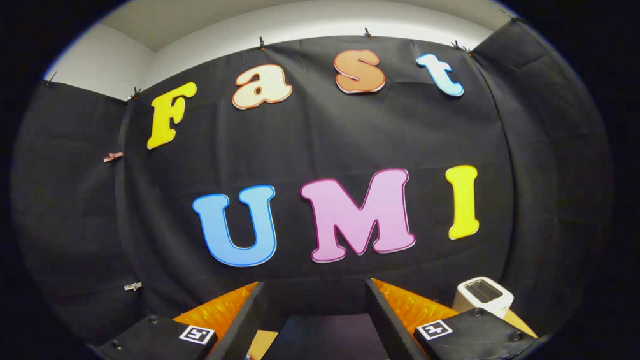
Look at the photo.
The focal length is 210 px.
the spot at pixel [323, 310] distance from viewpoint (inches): 22.9
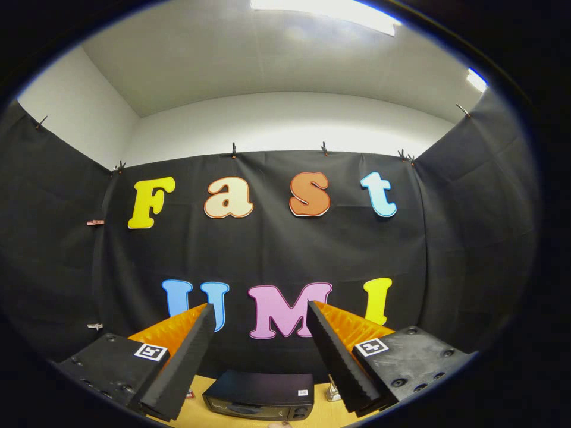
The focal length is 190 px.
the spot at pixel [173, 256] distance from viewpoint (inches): 29.0
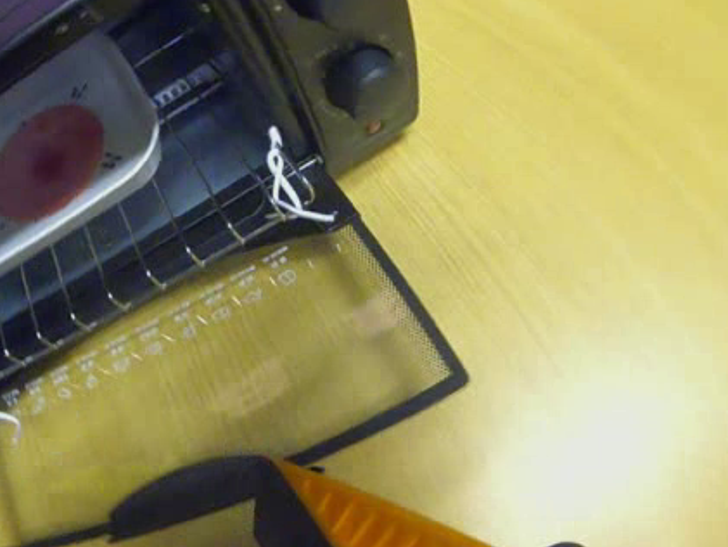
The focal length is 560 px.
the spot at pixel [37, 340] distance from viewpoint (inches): 9.5
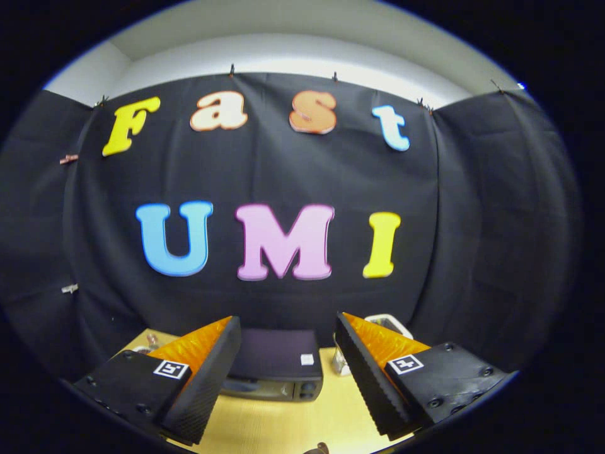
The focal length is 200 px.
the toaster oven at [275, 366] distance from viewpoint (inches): 14.7
